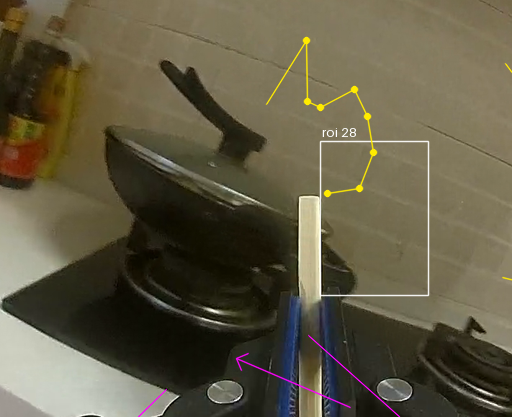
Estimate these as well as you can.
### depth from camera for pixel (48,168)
About 80.8 cm.

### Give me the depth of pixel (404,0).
About 76.7 cm.

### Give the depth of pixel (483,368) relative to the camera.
About 52.0 cm.

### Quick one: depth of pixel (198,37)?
About 80.7 cm.

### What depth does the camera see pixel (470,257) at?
About 81.6 cm.

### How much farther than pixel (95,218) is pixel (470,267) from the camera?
About 11.0 cm.

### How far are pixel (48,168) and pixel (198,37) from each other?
About 38.8 cm.

